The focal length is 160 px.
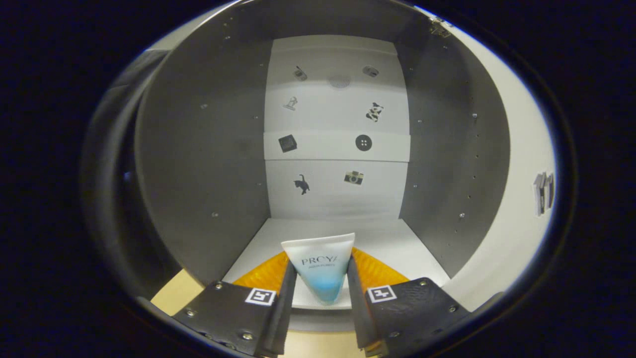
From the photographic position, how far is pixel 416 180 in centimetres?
31.4

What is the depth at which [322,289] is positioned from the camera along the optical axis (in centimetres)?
11.3

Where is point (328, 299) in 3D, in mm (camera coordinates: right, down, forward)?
(6, 125, 120)

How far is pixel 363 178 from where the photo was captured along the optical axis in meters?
0.371

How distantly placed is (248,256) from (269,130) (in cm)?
30.8

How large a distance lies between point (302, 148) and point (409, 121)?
0.893 ft

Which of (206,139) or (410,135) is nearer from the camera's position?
(206,139)

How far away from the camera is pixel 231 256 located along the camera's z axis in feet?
0.691

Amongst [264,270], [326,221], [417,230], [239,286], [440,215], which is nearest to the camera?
[239,286]

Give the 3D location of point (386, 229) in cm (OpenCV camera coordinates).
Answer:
(14.0, 11.0, 32.4)

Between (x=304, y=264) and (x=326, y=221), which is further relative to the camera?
(x=326, y=221)

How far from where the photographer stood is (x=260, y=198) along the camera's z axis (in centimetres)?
34.0

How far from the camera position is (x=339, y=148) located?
0.356 m

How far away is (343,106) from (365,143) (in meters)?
0.112

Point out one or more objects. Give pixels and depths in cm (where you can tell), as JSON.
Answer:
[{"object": "narrow white shelf strip", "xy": [328, 146], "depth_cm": 35.6}, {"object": "opened door", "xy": [516, 164]}, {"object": "cabinet", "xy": [198, 148], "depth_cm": 15.0}, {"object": "white squeeze tube", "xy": [320, 261], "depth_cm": 11.0}, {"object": "handle", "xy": [543, 193]}, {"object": "white back panel", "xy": [337, 189], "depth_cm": 38.0}]

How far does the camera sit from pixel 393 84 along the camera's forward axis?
305 mm

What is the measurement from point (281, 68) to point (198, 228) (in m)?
0.435

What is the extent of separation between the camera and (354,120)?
33.9cm
